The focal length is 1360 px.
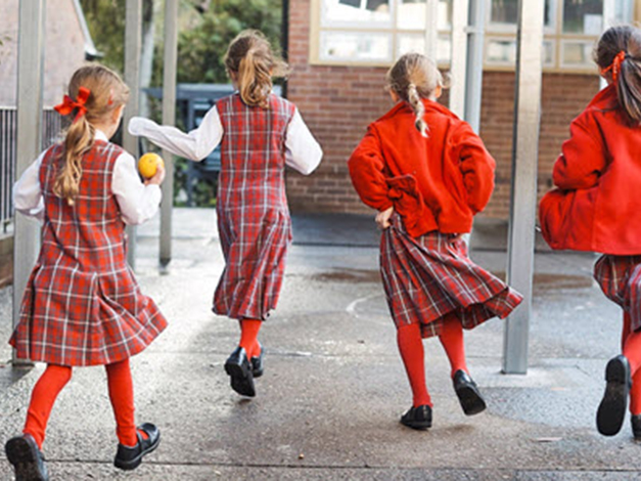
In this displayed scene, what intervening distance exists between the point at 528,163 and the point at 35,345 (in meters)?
2.90

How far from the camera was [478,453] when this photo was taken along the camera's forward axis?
16.8 feet

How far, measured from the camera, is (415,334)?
5.60 meters

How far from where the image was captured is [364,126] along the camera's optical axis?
16752mm

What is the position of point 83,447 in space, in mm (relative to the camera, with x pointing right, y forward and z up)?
(-889, 5074, -776)

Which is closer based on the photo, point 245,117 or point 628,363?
point 628,363

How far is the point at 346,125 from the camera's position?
16.8 metres

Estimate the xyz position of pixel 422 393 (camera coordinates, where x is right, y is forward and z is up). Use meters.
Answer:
(0.42, 5.55, -0.62)

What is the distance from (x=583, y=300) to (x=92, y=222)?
6.20 meters

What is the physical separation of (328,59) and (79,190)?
12.5m

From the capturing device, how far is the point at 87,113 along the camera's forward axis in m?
4.56

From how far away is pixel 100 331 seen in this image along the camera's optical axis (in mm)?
4480

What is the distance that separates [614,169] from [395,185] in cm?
87

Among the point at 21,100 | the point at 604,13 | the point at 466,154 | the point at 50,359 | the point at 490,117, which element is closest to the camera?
the point at 50,359

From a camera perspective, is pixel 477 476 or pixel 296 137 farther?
pixel 296 137

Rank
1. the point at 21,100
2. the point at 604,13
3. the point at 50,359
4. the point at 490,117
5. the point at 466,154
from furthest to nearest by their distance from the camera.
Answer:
the point at 490,117, the point at 604,13, the point at 21,100, the point at 466,154, the point at 50,359

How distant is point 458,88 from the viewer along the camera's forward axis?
34.0ft

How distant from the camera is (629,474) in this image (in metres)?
4.89

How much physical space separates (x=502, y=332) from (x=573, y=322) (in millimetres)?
668

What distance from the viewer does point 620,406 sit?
4839 millimetres

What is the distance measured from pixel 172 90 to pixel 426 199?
604 cm

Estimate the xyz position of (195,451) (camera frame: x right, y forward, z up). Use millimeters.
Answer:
(-464, 5045, -785)

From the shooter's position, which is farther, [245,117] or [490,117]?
[490,117]
